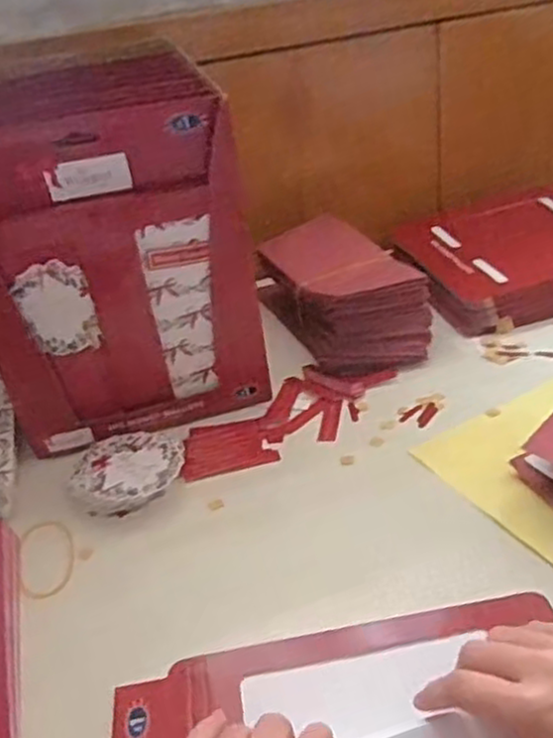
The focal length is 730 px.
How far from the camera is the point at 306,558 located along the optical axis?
0.489 metres

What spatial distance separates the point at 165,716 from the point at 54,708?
0.225 ft

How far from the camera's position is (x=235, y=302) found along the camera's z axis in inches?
23.05

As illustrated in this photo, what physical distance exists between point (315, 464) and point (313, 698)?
0.207 metres

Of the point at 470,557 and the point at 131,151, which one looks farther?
the point at 131,151

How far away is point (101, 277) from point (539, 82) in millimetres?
601

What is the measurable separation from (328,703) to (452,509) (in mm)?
177

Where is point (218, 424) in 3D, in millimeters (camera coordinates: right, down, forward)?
(-46, 50, 617)

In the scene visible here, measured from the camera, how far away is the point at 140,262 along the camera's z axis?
55.3 cm

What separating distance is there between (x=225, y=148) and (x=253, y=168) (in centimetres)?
29.8

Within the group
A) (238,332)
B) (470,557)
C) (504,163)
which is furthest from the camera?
(504,163)

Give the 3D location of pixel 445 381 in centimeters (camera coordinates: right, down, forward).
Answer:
(14.9, 1.4, 63.0)

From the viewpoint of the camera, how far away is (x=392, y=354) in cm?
65.1

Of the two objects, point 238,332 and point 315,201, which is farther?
point 315,201

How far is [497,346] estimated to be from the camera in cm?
66.6

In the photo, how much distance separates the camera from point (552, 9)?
0.845 m

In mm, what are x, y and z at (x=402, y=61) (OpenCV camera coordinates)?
(137, -315, 813)

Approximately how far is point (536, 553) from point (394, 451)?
0.460 ft

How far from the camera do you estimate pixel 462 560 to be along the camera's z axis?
458 millimetres

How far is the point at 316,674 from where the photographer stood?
0.398m

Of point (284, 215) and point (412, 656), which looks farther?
point (284, 215)

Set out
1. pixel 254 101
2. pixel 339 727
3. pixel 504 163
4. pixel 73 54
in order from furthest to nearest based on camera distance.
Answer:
pixel 504 163
pixel 254 101
pixel 73 54
pixel 339 727

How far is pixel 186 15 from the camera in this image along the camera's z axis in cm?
73.4
